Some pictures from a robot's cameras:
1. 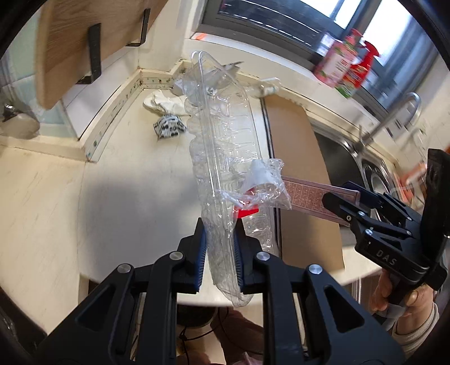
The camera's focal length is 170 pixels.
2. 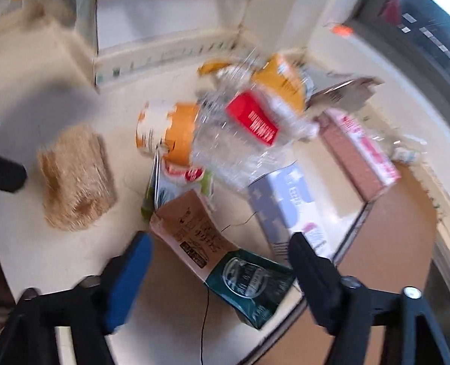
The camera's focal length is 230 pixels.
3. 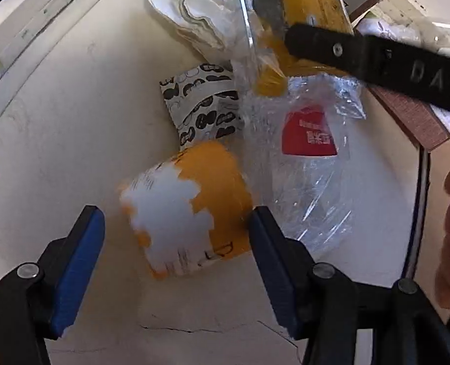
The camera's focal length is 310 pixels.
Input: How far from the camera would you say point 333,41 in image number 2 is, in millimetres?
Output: 355
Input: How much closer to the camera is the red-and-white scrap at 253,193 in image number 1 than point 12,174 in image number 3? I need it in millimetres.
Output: 21
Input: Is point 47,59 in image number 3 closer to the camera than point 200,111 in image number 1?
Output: no
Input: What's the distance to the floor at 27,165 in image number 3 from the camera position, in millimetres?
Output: 149
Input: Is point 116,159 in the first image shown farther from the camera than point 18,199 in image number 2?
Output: yes
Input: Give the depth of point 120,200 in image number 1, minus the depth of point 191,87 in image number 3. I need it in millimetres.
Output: 61
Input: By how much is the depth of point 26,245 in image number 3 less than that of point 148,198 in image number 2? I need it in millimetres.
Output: 54
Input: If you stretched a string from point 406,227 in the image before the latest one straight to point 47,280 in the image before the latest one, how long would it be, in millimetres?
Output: 434
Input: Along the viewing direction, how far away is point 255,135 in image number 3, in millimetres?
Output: 161
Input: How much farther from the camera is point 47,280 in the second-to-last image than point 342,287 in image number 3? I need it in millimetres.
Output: 60
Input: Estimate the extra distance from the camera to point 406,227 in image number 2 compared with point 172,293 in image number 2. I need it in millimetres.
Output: 104
